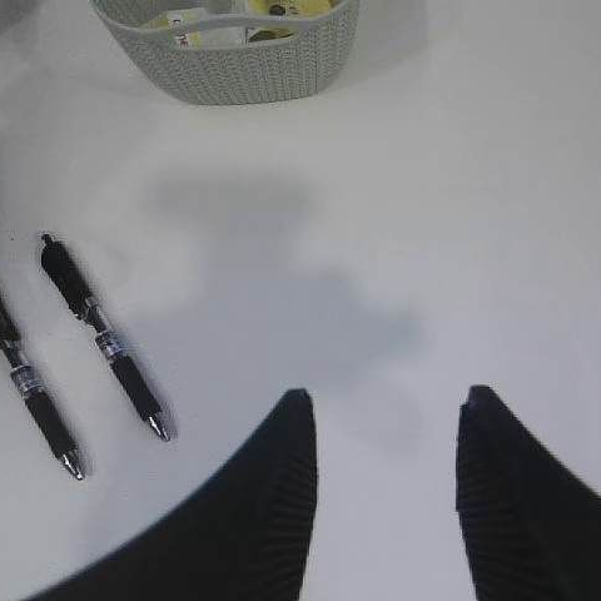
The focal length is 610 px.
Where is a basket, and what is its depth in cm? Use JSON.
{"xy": [238, 56], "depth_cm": 34.7}
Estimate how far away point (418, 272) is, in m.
0.386
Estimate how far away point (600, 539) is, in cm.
7.0
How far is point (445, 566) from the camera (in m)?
0.337
